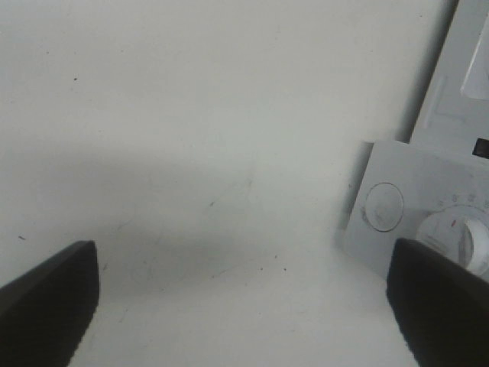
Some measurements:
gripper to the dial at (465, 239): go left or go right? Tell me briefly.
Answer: Right, as far as I can tell.
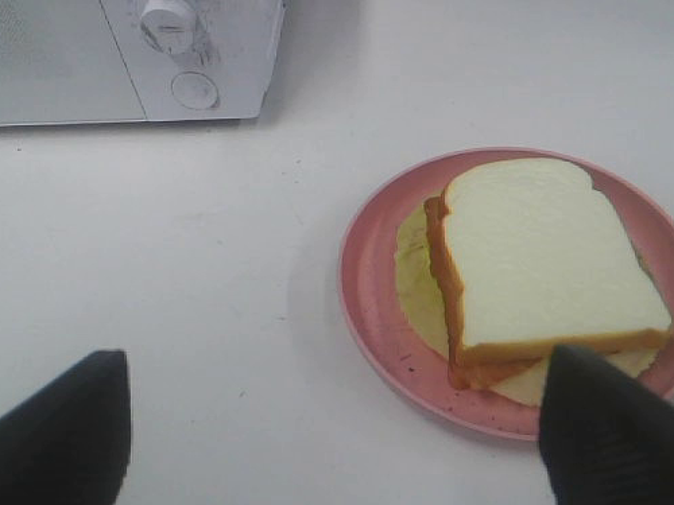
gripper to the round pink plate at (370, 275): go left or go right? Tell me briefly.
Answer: Right, as far as I can tell.
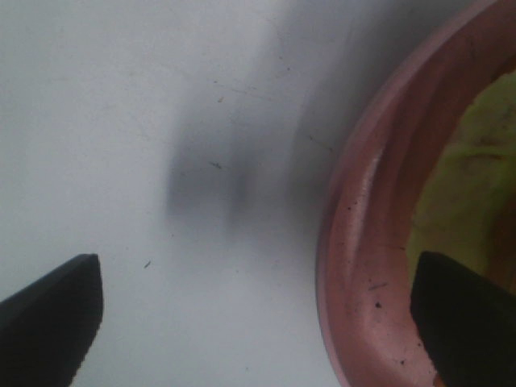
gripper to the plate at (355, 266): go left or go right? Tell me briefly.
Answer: Right, as far as I can tell.
